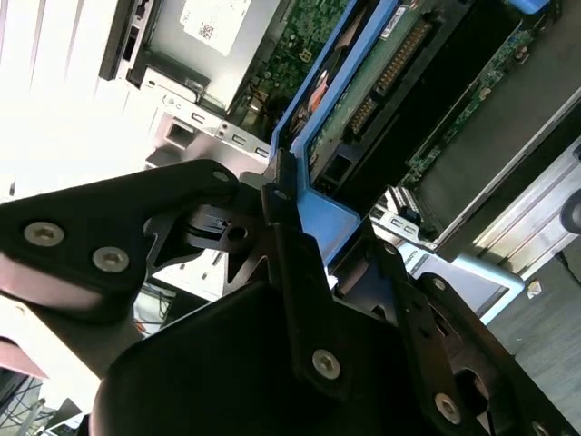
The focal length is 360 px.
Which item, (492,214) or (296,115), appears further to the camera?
(492,214)

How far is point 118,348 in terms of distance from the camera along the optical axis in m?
0.066

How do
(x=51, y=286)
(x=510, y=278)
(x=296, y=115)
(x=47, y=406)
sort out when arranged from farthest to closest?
(x=47, y=406) → (x=510, y=278) → (x=296, y=115) → (x=51, y=286)

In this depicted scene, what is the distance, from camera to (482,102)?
0.425 meters

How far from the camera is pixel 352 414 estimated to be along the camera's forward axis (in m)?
0.065

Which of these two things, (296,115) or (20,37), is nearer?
(296,115)

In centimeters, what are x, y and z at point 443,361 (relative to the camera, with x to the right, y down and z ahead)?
(3.5, 3.3, 8.2)

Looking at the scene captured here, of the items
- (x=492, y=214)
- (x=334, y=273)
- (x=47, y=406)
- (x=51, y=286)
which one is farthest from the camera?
(x=47, y=406)

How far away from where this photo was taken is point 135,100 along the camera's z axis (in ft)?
1.517

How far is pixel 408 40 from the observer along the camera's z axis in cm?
11.4

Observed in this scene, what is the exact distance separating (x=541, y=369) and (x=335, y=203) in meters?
2.391

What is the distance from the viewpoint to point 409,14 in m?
0.116

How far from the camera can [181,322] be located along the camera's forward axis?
0.220ft

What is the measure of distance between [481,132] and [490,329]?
5.756 feet

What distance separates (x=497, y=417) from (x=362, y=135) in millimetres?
91

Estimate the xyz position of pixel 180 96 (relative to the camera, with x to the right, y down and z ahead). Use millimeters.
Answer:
(-88, -96, 290)

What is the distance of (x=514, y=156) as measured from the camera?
0.309m

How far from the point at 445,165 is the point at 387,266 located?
36.5 cm

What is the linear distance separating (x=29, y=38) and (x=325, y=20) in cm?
35.6

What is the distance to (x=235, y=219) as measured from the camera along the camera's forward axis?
106mm

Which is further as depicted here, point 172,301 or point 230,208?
point 172,301

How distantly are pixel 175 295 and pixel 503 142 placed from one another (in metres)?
1.307

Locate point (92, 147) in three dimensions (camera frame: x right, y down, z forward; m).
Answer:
(-0.276, -0.095, 0.499)
